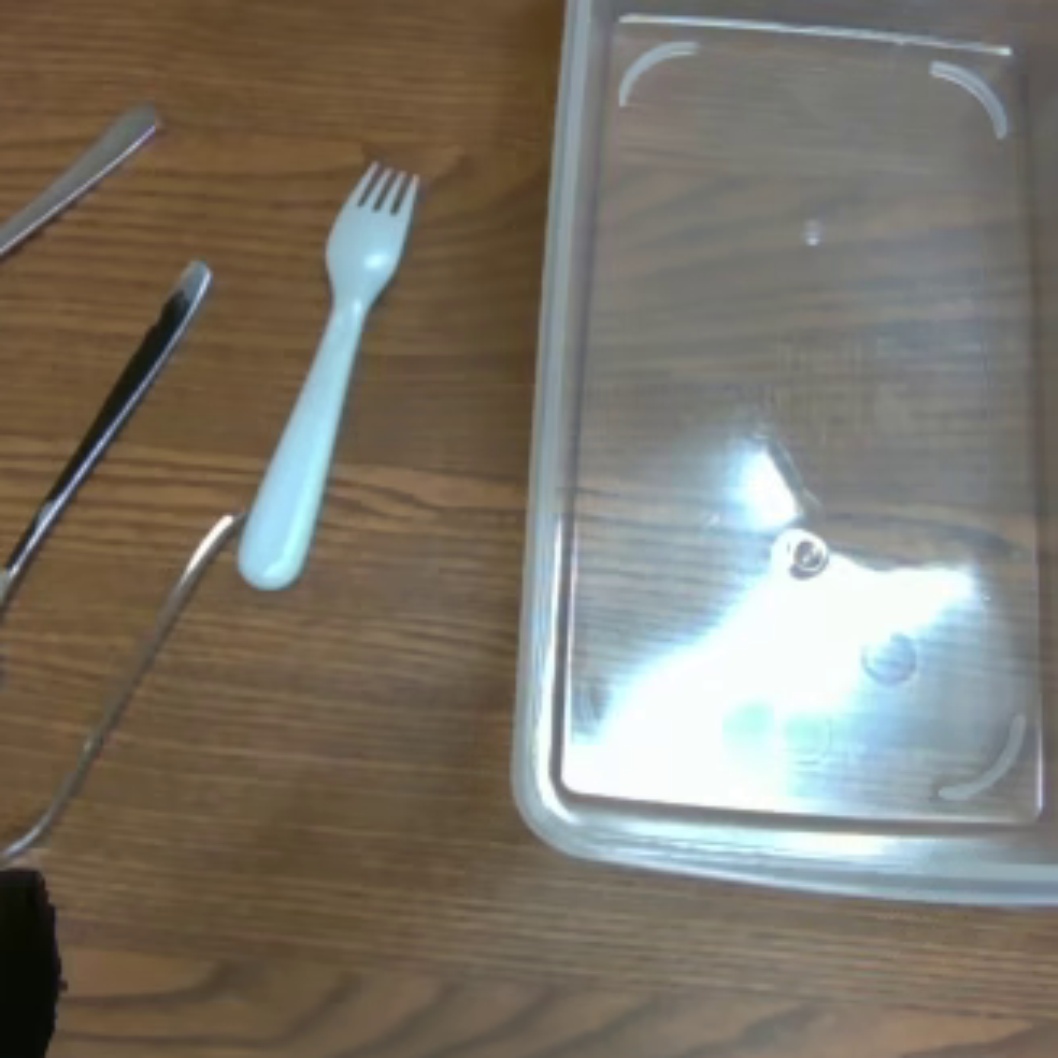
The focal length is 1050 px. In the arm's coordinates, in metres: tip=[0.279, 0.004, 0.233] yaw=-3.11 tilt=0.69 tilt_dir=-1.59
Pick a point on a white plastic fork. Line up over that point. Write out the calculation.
White plastic fork: pixel (362, 249)
Spot straight below the gripper: (533, 840)
Gap right in the picture ≈ -0.064 m
Gap up in the picture ≈ 0.200 m
Picture right, in the arm's axes = (cos(yaw), sin(yaw)) = (cos(-3.11), sin(-3.11)) = (-1.000, -0.032)
Picture up, in the arm's axes = (-sin(yaw), cos(yaw)) = (0.032, -1.000)
Move = gap right * picture right + gap up * picture up = -0.064 * (-1.000, -0.032) + 0.200 * (0.032, -1.000) = (0.070, -0.198) m
Goal = tip + move = (0.279, 0.004) + (0.070, -0.198) = (0.349, -0.194) m
Length of the move = sqrt(0.070^2 + (-0.198)^2) = 0.210 m
Already lined up (within 0.02 m)? 0.210 >= 0.02, so no
